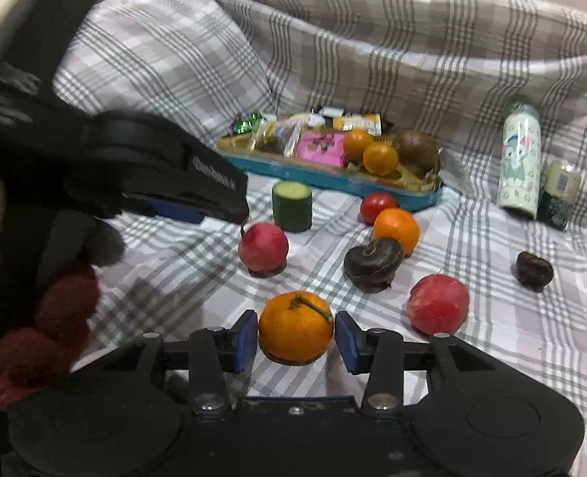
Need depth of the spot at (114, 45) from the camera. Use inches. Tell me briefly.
Close to 12.5 inches.
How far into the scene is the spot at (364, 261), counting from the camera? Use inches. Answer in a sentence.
It's roughly 8.2 inches from the lens.
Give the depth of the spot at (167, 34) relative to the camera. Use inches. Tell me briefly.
Roughly 14.8 inches.
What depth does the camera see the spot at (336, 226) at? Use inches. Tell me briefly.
11.0 inches.
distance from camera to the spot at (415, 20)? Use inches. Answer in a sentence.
I'd estimate 13.6 inches.
